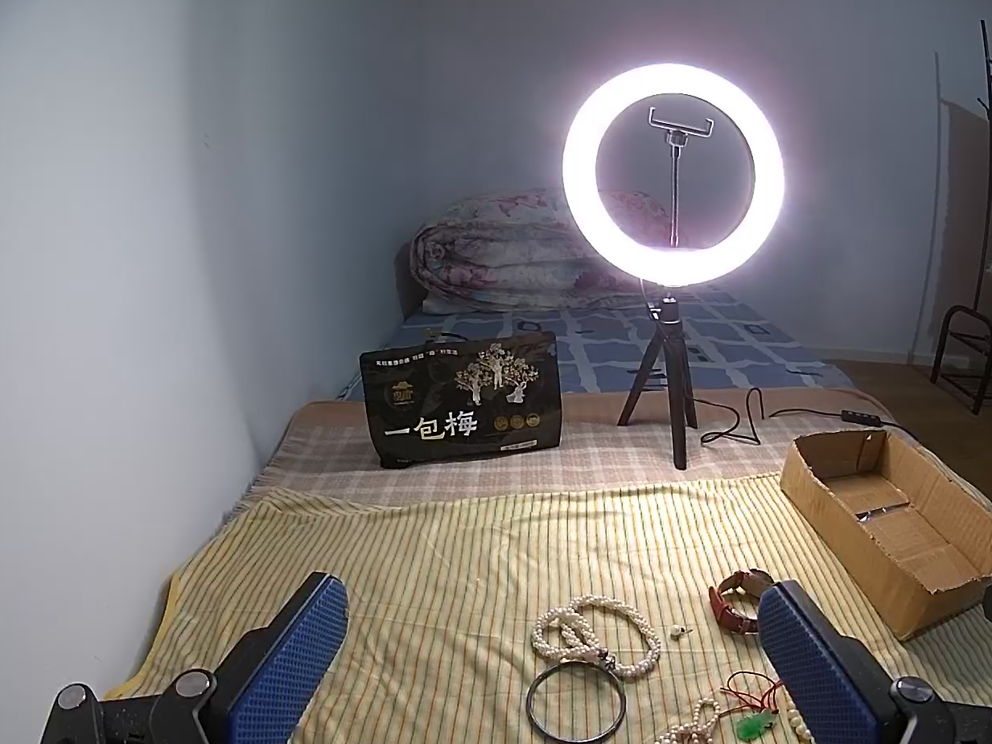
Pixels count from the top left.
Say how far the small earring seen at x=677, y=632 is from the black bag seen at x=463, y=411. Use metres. That's roughly 0.36 m.
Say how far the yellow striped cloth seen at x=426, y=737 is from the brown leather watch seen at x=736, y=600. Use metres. That's roughly 0.27 m.
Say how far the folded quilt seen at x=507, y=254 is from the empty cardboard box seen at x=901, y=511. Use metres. That's roughly 1.08 m.
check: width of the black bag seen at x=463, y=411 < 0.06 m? No.
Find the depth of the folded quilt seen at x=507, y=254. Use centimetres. 123 cm from the camera.
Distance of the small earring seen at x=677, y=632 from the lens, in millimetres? About 361 mm.
